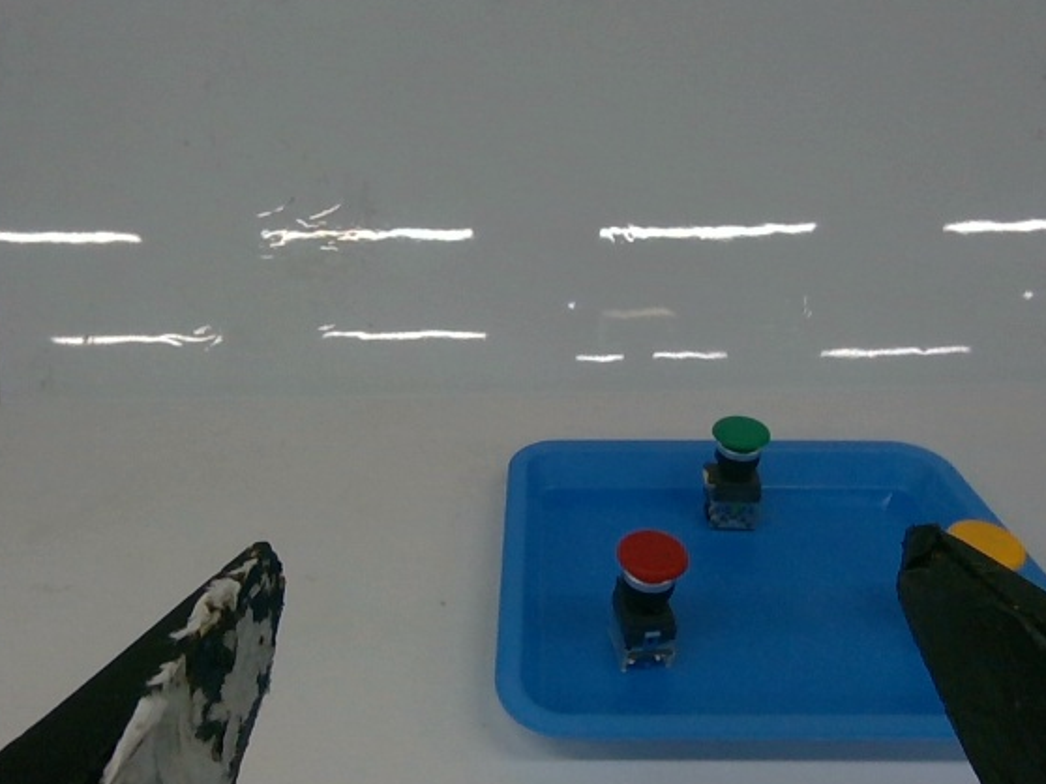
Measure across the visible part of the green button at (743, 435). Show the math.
Actual size ≈ 3.7 cm
Opposite edges: (713, 435), (769, 435)
Size in the image = 769 − 713 = 56 px
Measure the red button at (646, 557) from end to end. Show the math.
Actual size ≈ 3.6 cm
Opposite edges: (617, 557), (687, 557)
Size in the image = 687 − 617 = 70 px
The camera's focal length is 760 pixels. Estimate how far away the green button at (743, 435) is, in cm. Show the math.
Distance = focal length × actual size / size in the image = 760 × 3.7 / 56 = 50.2 cm
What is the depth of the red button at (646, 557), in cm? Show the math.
Distance = focal length × actual size / size in the image = 760 × 3.6 / 70 = 39.1 cm
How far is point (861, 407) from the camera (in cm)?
68.8
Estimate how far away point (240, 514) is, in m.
0.56
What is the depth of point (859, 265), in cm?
71.7
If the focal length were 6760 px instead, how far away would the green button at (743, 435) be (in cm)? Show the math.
Distance = focal length × actual size / size in the image = 6760 × 3.7 / 56 = 446.6 cm
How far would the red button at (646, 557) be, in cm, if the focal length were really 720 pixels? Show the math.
Distance = focal length × actual size / size in the image = 720 × 3.6 / 70 = 37.0 cm
